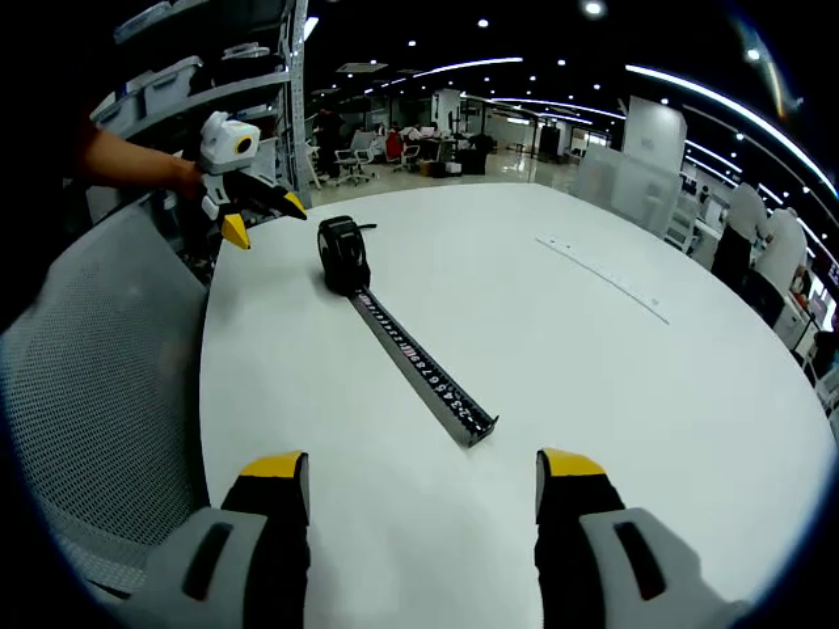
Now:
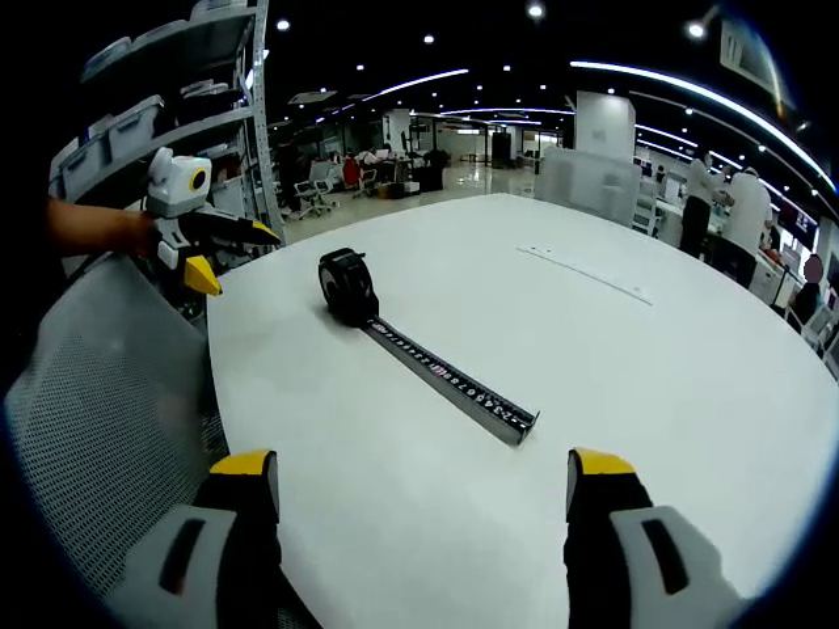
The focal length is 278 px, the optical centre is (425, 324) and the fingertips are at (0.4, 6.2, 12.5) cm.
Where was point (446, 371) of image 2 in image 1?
[415, 353]
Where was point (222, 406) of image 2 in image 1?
[204, 359]
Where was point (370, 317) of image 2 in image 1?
[359, 287]
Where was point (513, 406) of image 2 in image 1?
[473, 404]
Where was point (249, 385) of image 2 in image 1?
[232, 341]
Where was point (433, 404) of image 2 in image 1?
[396, 386]
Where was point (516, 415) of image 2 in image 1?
[474, 414]
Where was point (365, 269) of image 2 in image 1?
[359, 238]
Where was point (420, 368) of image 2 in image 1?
[391, 346]
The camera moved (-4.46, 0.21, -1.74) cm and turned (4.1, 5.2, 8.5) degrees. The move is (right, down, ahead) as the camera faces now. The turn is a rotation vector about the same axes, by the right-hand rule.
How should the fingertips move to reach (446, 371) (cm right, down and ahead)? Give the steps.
Same point in image 1: (415, 353)
Lens distortion: small
Corrected for the turn = (415, 353) rotated by (-4.1, -5.2, -8.5) degrees = (395, 377)
Shift in x = 395 − 446 = -51 px
Pixels from centre = 395 − 425 = -30 px
Depth = (focal length × move right − pixels from centre × move ahead) ÷ shift = (278 × (-4.46) − (-30) × (-1.74)) ÷ (-51) = (-1239.88 − 52.2) ÷ (-51) = -1292.08 ÷ (-51) = 25.3 cm
Right of the camera ≈ 2.0 cm
Down from the camera ≈ 4.4 cm
From the fingertips = (right, down, depth) − fingertips = (2.0, 4.4, 25.3) − (0.4, 6.2, 12.5) = (1.6, -1.8, 12.8) cm
Between the fingers? no
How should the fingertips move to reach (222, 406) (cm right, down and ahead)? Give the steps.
Same point in image 1: (204, 359)
Lens distortion: too large to triangulate
Depth ≈ 23.3 cm
Right of the camera ≈ -22.1 cm
Down from the camera ≈ 9.0 cm
From the fingertips = (right, down, depth) − fingertips = (-22.1, 9.0, 23.3) − (0.4, 6.2, 12.5) = (-22.5, 2.8, 10.8) cm
Between the fingers? no
